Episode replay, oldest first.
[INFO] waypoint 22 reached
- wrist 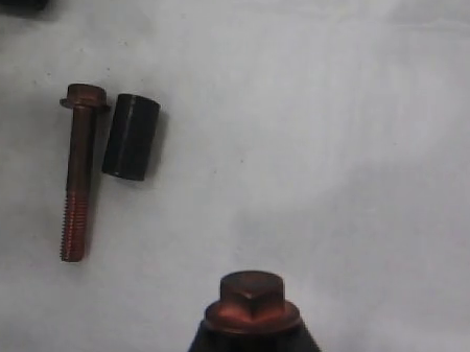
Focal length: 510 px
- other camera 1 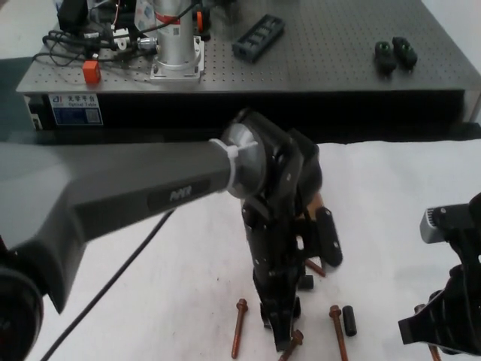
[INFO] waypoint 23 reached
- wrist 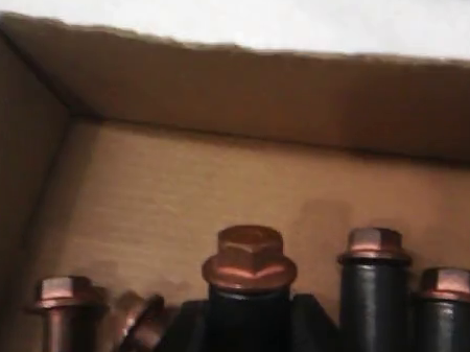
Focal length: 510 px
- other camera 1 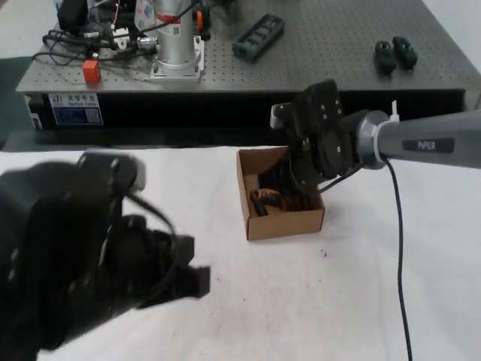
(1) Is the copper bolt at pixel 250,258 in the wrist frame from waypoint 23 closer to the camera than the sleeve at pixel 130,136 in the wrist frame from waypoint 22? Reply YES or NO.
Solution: YES
